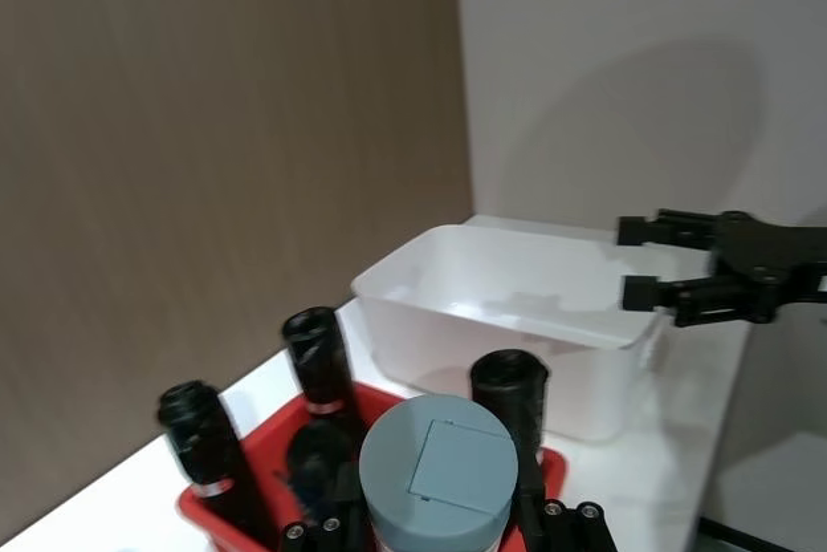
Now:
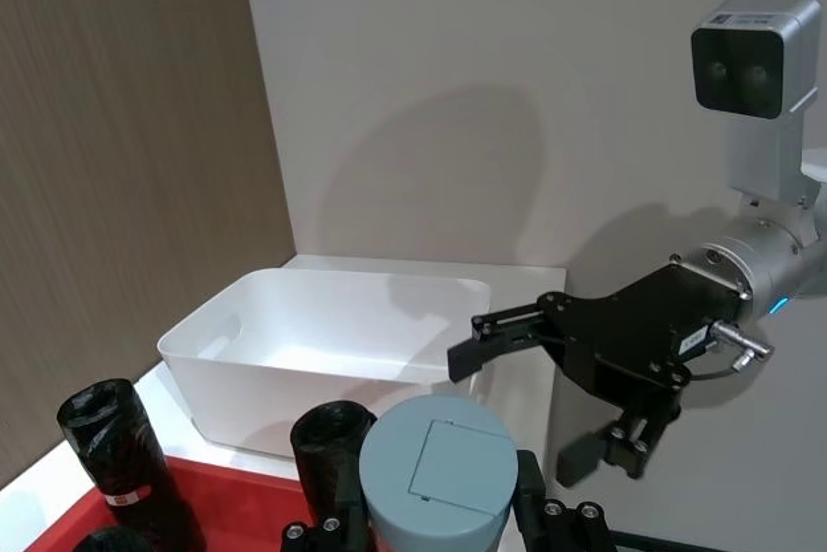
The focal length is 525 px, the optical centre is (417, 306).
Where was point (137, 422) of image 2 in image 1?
[337, 346]
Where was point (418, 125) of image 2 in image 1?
[615, 85]
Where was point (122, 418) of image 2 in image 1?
[327, 340]
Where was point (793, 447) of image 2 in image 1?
out of view
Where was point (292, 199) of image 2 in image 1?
[476, 159]
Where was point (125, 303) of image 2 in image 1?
[326, 246]
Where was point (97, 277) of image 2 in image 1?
[307, 222]
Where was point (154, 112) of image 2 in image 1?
[363, 74]
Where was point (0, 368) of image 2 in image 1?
[234, 290]
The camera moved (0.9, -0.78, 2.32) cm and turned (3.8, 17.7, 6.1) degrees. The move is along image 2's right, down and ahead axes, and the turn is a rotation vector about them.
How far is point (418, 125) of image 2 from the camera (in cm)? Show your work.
In image 1: (615, 85)
Lens distortion: small
Corrected for the turn = (615, 85) rotated by (-3.8, -17.7, -6.1) degrees = (421, 126)
Parallax in x = 421 - 418 = 3 px, too small to triangulate
Depth ≈ 78.4 cm
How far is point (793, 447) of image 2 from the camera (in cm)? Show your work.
In image 1: out of view, so can't triangulate
Depth ≈ 86.7 cm
